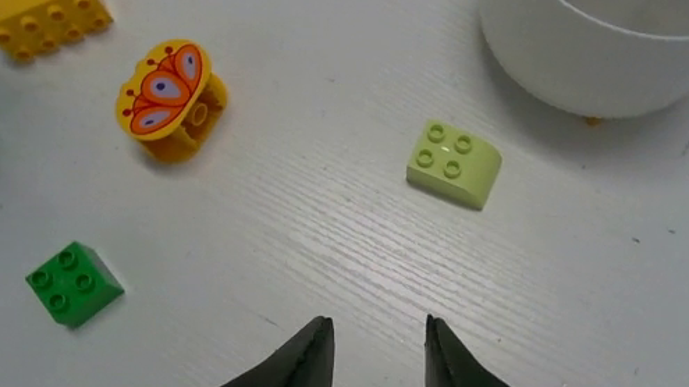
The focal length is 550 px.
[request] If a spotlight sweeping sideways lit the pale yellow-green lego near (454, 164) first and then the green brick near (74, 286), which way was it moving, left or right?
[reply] left
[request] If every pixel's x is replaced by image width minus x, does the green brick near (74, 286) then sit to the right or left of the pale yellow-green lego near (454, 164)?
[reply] right
